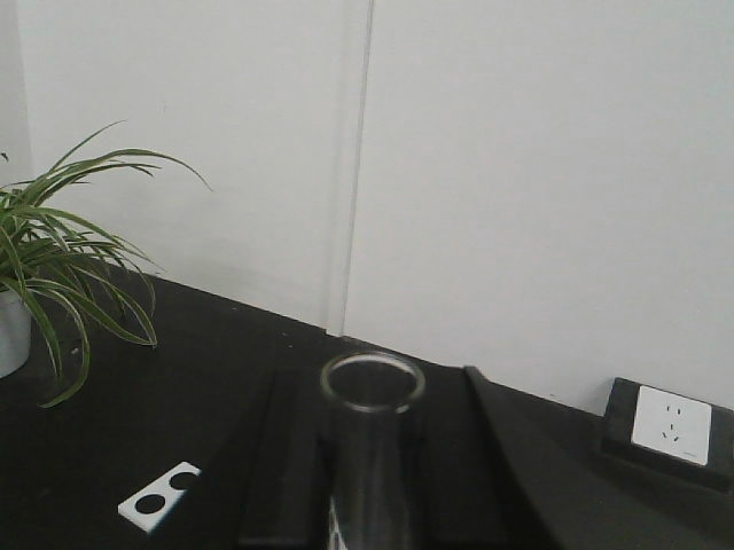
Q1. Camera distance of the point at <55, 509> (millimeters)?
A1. 564

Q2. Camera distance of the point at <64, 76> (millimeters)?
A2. 1095

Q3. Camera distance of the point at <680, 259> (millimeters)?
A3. 725

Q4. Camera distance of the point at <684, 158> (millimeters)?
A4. 695

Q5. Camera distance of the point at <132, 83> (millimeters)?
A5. 1027

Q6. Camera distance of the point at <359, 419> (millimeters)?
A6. 94

